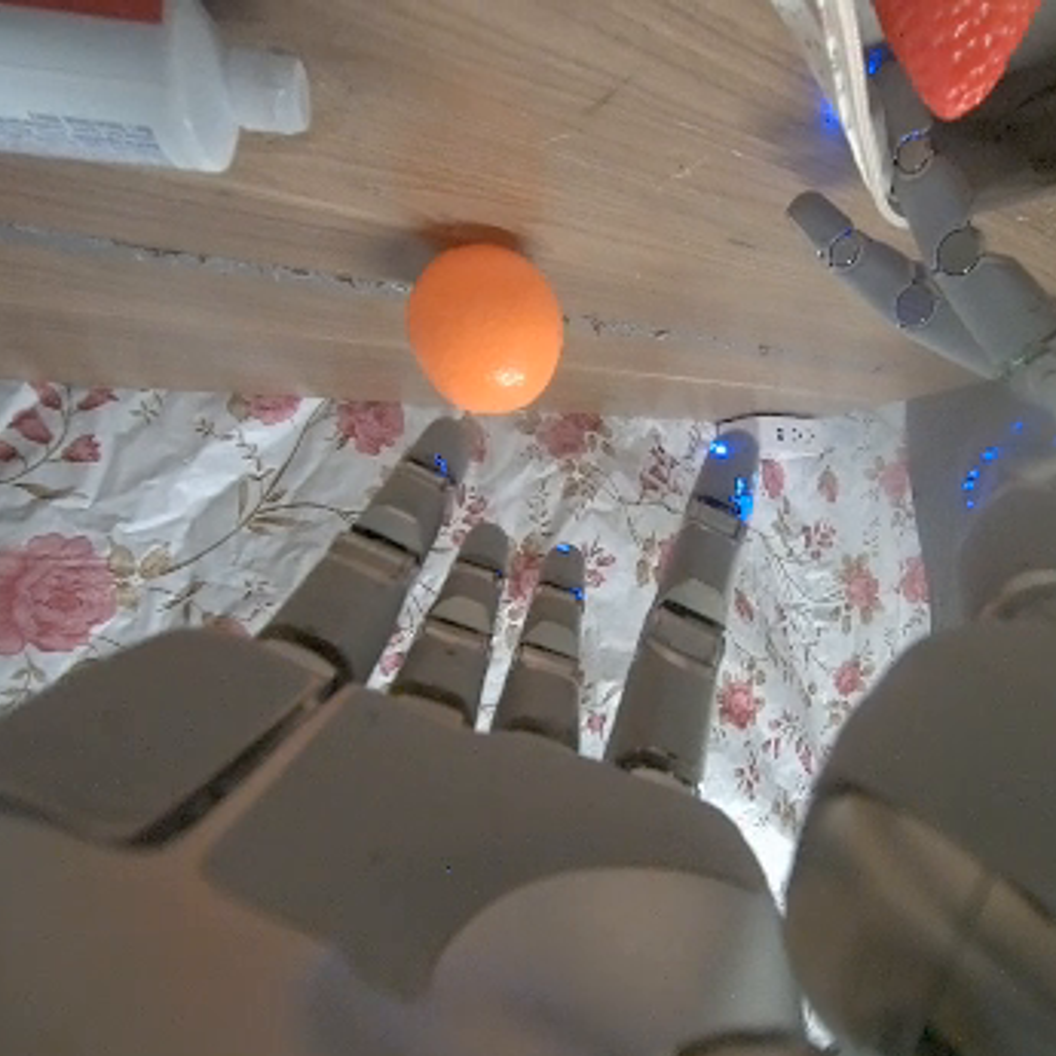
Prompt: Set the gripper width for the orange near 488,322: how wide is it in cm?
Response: Probably around 7.0 cm.

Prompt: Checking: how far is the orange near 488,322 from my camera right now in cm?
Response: 30.3 cm, roughly.

